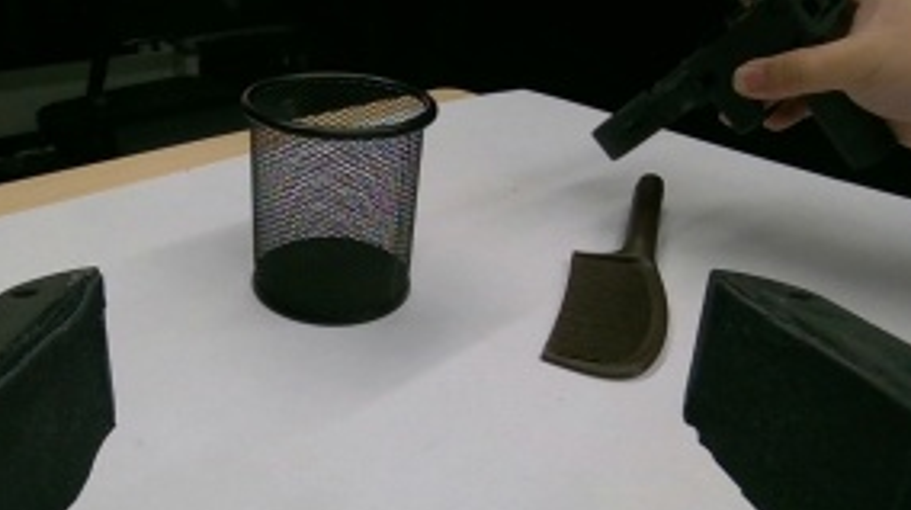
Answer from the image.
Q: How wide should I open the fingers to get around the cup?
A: about 7.4 cm
